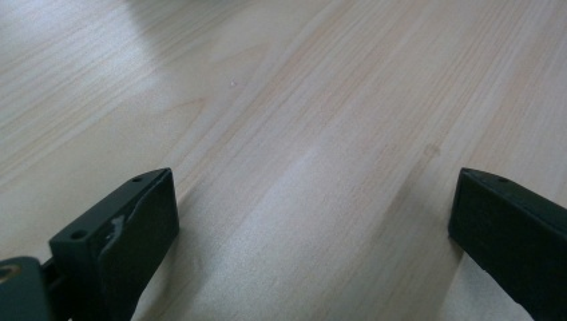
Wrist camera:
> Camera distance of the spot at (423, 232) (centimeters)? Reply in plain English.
It's 9.9 centimeters away.
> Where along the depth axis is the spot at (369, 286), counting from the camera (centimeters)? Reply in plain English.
It's 9.1 centimeters away.
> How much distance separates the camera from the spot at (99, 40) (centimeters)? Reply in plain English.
About 14.0 centimeters from the camera.
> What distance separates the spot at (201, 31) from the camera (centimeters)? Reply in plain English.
14.3 centimeters.
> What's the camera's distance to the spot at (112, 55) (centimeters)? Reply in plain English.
13.6 centimeters from the camera.
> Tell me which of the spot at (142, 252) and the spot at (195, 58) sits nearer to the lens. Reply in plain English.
The spot at (142, 252) is closer.
